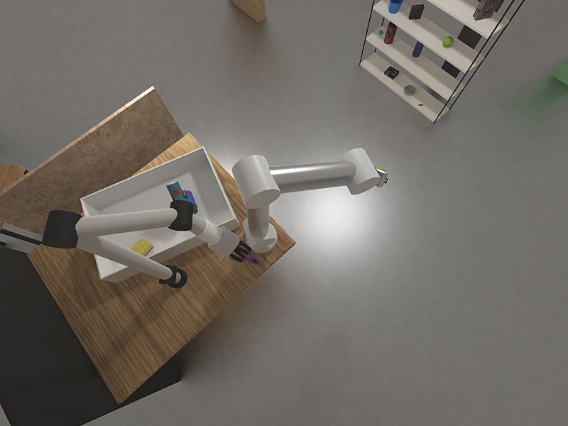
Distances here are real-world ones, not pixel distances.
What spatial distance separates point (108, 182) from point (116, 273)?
768 mm

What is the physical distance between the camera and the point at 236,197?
1.503 m

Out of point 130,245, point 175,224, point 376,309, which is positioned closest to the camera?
point 175,224

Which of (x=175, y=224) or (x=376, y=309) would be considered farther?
(x=376, y=309)

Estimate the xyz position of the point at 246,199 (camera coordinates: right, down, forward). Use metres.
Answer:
(-0.106, -0.039, 0.871)

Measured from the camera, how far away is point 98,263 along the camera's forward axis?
4.282 ft

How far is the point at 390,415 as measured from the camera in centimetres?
174.3

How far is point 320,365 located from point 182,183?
1.307m

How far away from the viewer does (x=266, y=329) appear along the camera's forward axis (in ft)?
6.336

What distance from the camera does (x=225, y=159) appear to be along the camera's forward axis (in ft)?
7.749

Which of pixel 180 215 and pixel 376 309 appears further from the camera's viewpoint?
pixel 376 309

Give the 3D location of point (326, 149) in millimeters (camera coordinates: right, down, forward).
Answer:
(323, -477, 2346)

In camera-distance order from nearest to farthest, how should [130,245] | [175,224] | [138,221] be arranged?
[138,221]
[175,224]
[130,245]

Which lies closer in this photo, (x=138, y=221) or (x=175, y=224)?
(x=138, y=221)

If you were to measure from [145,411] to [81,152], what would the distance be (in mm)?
1493

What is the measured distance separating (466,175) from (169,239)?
202.3 centimetres

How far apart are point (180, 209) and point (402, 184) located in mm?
1783

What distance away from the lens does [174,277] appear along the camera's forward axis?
4.146 feet

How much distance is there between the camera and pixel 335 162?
1.002m

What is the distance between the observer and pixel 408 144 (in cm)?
232.4

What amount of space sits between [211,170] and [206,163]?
50 millimetres

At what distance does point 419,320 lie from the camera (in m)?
1.904

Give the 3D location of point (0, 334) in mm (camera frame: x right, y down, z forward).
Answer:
(-908, 390, 999)
